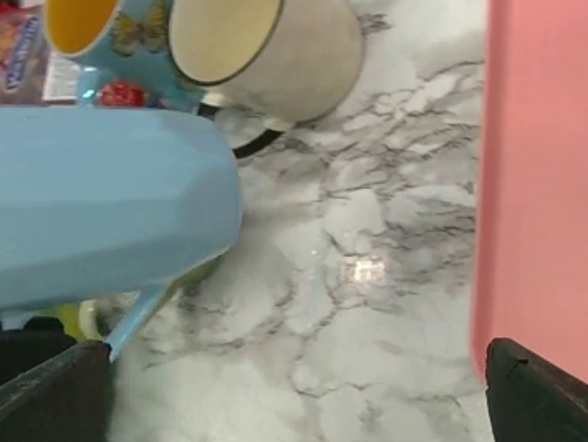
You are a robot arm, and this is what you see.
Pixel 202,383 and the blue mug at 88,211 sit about 9 inches from each other.
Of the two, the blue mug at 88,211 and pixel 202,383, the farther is pixel 202,383.
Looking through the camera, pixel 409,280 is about 14 inches away.
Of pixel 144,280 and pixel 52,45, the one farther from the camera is pixel 52,45.
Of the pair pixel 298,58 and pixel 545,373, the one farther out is pixel 298,58.
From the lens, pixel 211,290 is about 18 inches away.
